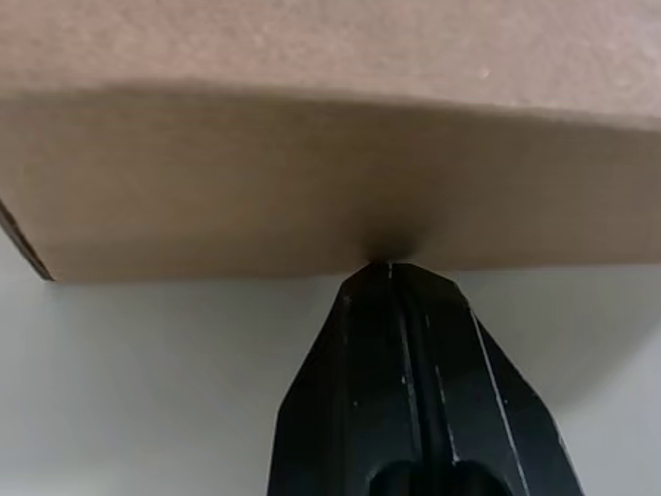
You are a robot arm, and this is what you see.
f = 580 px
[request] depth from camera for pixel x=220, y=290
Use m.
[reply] Around 0.094 m
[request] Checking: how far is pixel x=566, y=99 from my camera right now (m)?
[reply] Around 0.054 m
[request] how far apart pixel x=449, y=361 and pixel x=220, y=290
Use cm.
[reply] Around 4.3 cm
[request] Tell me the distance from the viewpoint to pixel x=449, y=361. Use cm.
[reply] Around 6.6 cm
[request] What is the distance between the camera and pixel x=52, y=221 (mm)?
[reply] Around 64 mm
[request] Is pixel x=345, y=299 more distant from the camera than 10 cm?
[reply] No
